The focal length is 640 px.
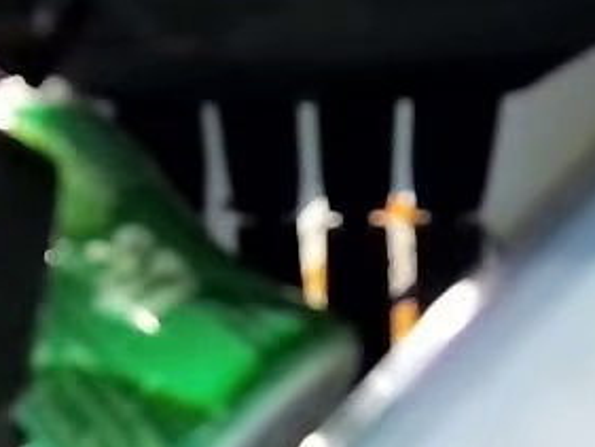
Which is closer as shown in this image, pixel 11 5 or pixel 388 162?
pixel 11 5

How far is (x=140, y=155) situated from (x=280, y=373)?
40 millimetres

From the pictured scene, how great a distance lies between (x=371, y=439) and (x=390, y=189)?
0.04 meters

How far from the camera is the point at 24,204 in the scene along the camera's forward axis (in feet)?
0.24

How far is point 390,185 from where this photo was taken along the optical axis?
4.03 inches

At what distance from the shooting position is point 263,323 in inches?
3.47

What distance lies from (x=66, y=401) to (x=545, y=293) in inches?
2.60

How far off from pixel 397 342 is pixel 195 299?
0.04m

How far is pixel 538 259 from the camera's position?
0.08m

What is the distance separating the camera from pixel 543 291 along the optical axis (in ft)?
0.26

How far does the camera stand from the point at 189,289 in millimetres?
91

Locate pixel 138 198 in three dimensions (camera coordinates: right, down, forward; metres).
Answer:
(-0.023, -0.004, 0.097)

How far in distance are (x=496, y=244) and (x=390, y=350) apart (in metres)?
0.03

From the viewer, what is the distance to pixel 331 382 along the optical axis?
8.9cm

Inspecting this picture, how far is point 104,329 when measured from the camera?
0.299 feet

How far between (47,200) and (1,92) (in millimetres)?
14

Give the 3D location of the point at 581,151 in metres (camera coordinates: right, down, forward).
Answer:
(0.042, -0.011, 0.092)

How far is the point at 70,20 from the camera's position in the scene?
6.3cm

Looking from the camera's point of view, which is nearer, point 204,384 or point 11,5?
point 11,5

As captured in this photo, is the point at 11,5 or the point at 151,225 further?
the point at 151,225

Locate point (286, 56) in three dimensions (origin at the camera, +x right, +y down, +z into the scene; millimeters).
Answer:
(-1, -18, 68)
